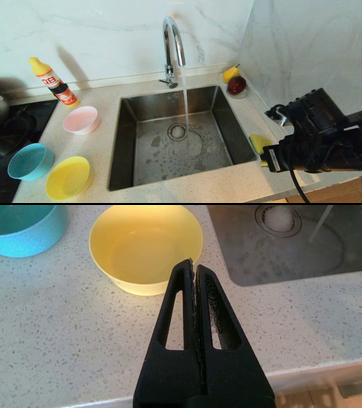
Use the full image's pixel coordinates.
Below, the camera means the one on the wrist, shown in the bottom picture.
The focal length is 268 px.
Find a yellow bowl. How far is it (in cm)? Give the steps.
Location: (146, 243)
Edges: (108, 276), (182, 205)
Size in the image = √((182 - 108)² + (276 - 205)²) = 103 px
Physical size ≈ 11.9 cm
Depth = focal length · physical size / size in the image = 268 · 11.9 / 103 = 31.0 cm
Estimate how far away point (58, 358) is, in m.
0.265
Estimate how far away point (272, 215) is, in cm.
63.0
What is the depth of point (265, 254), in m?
0.575
